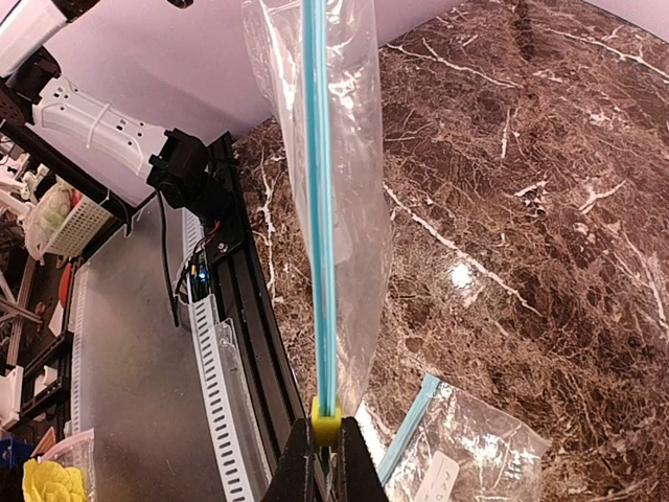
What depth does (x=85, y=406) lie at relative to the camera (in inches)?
19.93

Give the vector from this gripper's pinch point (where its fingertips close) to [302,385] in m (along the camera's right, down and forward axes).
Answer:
(-0.023, 0.085, 0.257)

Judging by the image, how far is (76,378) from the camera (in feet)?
1.83

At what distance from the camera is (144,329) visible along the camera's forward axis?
512 mm

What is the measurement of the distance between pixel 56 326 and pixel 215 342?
9.331 feet

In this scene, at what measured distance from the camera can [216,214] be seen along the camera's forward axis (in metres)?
0.52

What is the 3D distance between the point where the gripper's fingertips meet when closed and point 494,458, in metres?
0.23

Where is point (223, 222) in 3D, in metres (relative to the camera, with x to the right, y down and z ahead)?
(-0.154, -0.044, 0.526)

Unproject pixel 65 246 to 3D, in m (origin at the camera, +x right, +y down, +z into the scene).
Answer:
(-0.641, -0.013, 0.726)

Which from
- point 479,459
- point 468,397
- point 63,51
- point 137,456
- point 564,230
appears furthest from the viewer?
point 63,51

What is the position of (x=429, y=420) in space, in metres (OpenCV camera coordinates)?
(0.090, 0.145, 0.276)

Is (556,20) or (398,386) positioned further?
(556,20)

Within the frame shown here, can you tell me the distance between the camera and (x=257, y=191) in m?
0.53

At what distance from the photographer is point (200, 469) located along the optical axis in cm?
35.1

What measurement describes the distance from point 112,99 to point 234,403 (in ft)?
1.84

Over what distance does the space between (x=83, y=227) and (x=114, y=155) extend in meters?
0.44

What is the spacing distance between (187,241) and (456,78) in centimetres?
48.9

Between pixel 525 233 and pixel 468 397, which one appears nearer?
pixel 468 397

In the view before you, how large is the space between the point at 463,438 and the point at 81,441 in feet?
1.95

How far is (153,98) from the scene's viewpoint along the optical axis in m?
0.57

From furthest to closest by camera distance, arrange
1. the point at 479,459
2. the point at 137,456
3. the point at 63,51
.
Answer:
the point at 63,51 → the point at 137,456 → the point at 479,459

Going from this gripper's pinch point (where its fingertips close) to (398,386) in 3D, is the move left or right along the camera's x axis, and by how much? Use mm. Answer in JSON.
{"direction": "right", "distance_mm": 67}

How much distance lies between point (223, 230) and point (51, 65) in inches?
14.02

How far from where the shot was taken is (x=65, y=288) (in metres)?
1.38

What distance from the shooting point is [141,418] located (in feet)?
1.41

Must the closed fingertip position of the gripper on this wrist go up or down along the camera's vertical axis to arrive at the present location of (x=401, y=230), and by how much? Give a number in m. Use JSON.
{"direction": "up", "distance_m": 0.075}

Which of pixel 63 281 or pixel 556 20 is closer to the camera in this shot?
pixel 556 20
